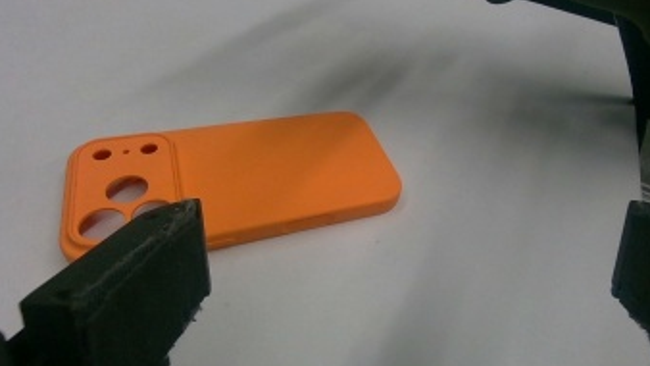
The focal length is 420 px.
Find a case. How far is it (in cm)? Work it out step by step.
Position in the image: (245, 174)
Edge pixels: (61, 204), (394, 167)
Apparent size = sqrt((394 - 61)^2 + (204 - 167)^2) = 335 px
Physical size ≈ 15.3 cm
Depth = focal length * physical size / apparent size = 420 * 15.3 / 335 = 19.2 cm
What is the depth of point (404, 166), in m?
0.245
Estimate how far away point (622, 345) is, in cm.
18.4
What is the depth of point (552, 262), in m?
0.212
